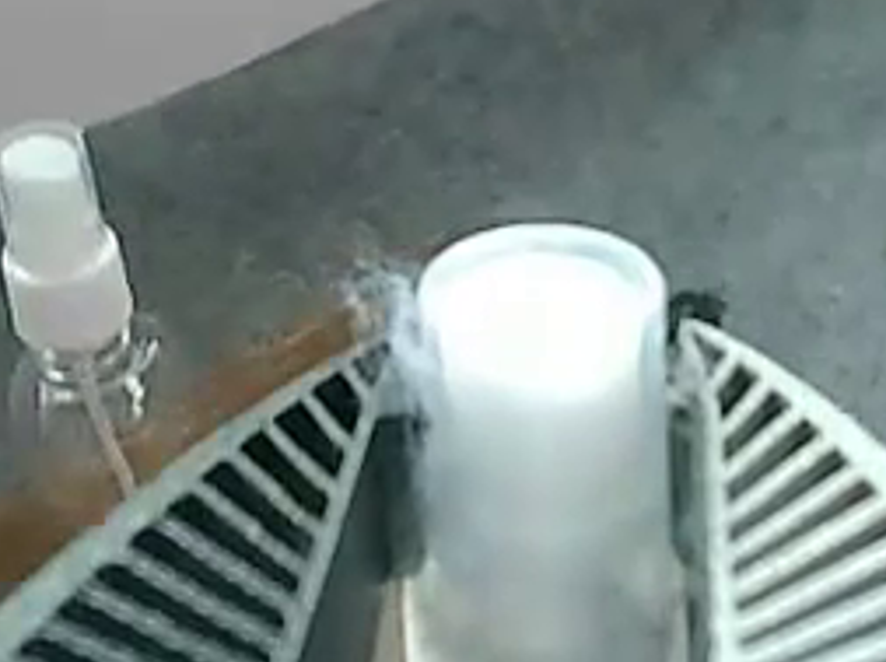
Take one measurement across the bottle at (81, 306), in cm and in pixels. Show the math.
Actual size ≈ 2.2 cm
Opposite edges: (13, 313), (135, 302)
Size in pixels = √((135 − 13)² + (313 − 302)²) = 122 px
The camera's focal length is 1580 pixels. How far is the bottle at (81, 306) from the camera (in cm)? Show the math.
Distance = focal length × actual size ÷ size in pixels = 1580 × 2.2 ÷ 122 = 28.5 cm
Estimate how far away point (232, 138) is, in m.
0.507
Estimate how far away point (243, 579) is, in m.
0.103
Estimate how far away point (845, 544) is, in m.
0.102
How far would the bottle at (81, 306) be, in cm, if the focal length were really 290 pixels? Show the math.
Distance = focal length × actual size ÷ size in pixels = 290 × 2.2 ÷ 122 = 5.2 cm
